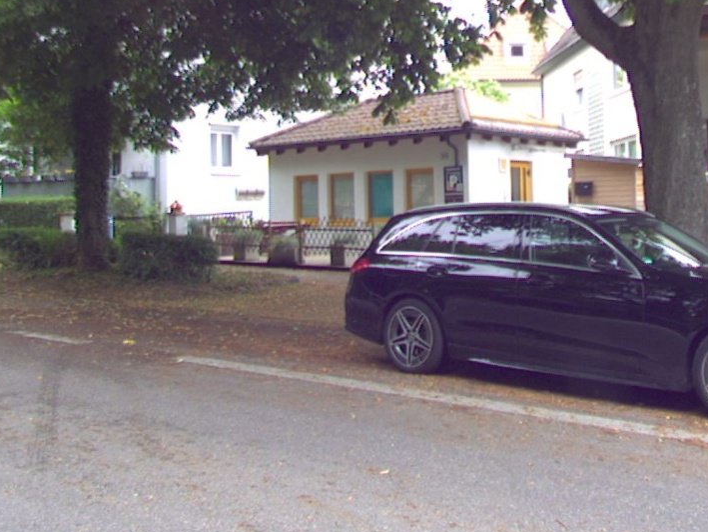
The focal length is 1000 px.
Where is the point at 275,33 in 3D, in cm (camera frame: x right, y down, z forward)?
(-127, -365, 1593)

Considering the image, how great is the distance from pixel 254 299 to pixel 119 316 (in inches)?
92.6

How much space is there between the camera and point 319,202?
23.7 m

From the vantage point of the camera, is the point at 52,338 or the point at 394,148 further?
the point at 394,148

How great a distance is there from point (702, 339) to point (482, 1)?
9457mm

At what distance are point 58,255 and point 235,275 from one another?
336cm

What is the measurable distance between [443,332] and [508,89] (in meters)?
41.7

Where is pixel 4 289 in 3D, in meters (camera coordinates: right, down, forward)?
(-5.93, 0.35, 17.45)

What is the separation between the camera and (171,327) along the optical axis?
12211 millimetres

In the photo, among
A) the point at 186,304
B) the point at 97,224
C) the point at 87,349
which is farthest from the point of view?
the point at 97,224

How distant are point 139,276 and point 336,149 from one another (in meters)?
8.19

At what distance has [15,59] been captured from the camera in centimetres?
1369

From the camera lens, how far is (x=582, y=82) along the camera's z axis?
1323 inches

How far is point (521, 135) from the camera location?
70.9 ft

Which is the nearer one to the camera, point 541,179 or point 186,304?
point 186,304

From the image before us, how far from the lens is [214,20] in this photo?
15943 millimetres

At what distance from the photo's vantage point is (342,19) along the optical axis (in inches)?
561

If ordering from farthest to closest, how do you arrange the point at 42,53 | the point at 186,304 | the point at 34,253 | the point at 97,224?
the point at 34,253 > the point at 97,224 > the point at 186,304 > the point at 42,53

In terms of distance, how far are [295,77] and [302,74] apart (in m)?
0.29

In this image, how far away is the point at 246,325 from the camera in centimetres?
1247

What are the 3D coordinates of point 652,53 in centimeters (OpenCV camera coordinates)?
(306, -211, 990)

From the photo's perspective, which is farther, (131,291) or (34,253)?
(34,253)

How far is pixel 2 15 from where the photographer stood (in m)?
12.0
